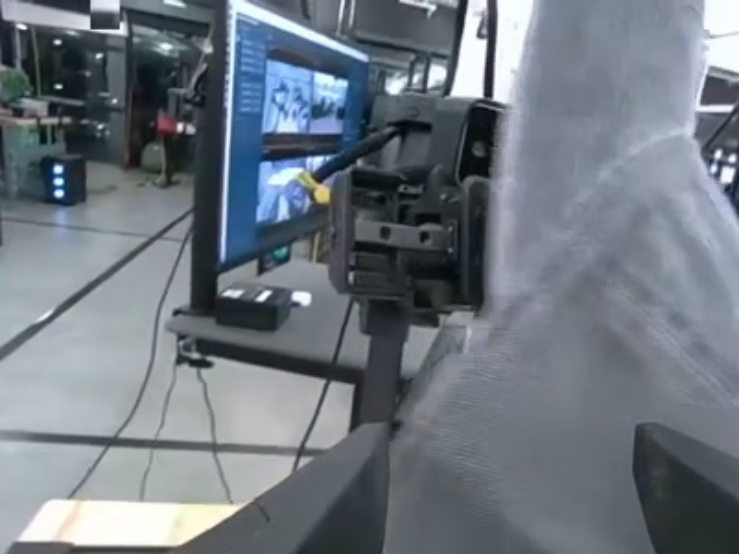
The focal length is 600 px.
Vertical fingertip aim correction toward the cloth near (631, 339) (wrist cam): Up
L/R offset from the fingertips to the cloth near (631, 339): Right by 0.029 m
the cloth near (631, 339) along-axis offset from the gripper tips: 0.024 m
